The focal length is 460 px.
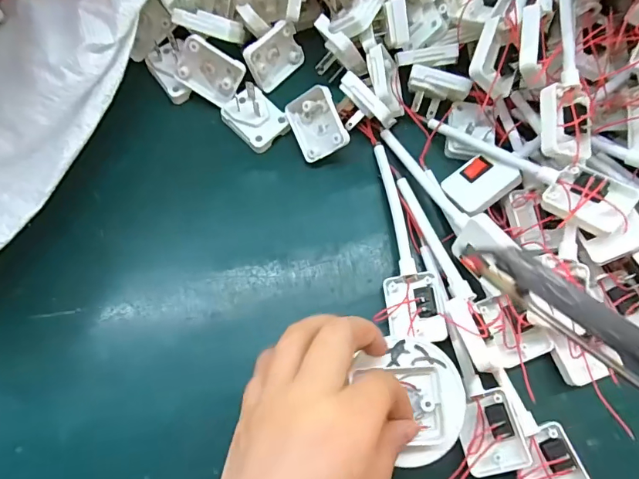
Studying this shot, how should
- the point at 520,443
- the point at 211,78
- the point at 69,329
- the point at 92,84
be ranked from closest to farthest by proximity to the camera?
1. the point at 520,443
2. the point at 92,84
3. the point at 211,78
4. the point at 69,329

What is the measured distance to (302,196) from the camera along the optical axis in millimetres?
351

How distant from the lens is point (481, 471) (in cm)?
28.4

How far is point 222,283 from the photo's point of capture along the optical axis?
1.070 ft

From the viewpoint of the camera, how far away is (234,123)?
356 millimetres

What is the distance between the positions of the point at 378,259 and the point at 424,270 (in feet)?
0.11

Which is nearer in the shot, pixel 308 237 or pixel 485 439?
pixel 485 439

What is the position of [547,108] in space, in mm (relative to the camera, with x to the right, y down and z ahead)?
(149, -86, 298)

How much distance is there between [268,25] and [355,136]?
108mm

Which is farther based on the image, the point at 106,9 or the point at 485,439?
the point at 106,9

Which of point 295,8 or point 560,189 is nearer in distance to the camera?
point 560,189

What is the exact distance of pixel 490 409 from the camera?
0.29m

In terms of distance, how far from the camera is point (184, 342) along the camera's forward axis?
326mm

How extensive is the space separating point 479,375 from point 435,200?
0.12 metres

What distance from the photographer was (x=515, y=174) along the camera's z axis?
0.32 metres

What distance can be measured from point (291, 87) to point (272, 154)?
0.07 metres

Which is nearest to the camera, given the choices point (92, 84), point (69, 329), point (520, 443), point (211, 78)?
point (520, 443)

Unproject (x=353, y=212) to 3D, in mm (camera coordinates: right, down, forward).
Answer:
(26, -21, 347)

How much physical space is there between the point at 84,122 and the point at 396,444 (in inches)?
11.22

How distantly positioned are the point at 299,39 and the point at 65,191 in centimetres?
21.8

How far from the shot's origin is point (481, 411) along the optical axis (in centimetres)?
29.3

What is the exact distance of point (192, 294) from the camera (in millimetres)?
325

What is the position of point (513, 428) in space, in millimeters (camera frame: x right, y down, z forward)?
(122, 119, 286)
